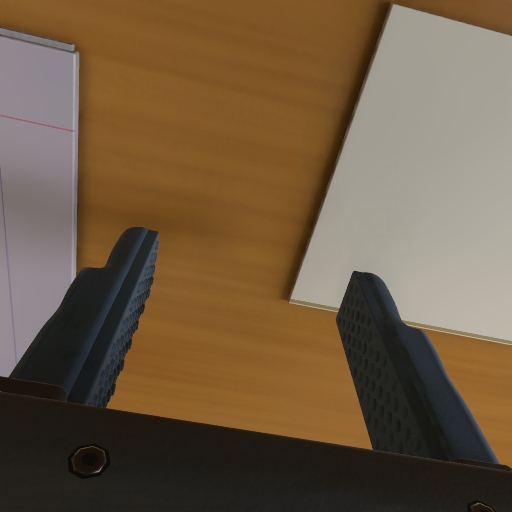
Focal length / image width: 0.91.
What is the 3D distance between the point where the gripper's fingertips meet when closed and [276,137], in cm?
5.0

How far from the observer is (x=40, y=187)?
0.17 meters

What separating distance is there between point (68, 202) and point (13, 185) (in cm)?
2.0

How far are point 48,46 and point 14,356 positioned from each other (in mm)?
142

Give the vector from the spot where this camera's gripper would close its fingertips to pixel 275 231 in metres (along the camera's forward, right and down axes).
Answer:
(0.032, 0.009, -0.016)

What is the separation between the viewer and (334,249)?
18.5cm

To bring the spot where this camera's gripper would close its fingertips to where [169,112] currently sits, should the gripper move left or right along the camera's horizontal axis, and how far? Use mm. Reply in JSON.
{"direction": "left", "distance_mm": 28}

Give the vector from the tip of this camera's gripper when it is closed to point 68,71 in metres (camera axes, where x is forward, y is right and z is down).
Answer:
(-0.005, -0.057, -0.065)

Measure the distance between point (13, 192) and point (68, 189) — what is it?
0.02m

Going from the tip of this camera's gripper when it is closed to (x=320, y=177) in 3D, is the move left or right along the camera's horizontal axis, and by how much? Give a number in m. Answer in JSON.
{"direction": "right", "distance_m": 0.025}

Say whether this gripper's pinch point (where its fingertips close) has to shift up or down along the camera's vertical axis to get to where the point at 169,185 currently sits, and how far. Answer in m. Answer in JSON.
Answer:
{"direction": "up", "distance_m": 0.033}

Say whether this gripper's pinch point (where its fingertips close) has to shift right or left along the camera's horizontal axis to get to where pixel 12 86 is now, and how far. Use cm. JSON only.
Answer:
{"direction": "left", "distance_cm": 7.6}

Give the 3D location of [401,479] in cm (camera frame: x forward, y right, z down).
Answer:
(6.3, 2.0, 3.0)

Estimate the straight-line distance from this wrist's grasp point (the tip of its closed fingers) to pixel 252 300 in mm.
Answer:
53

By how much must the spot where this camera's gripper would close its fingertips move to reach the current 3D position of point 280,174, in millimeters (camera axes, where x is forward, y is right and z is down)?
(18, 10, -36)

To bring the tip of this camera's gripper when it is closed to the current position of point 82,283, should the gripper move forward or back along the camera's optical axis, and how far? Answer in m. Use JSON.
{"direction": "back", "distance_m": 0.043}

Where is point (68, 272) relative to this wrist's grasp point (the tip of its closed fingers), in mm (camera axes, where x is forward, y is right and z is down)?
(39, -75, 0)

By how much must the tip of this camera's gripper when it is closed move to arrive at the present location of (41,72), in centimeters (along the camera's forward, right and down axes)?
(-0.5, -6.6, -6.4)

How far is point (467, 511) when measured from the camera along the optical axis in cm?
6.1

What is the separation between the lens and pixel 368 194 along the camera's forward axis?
0.17m
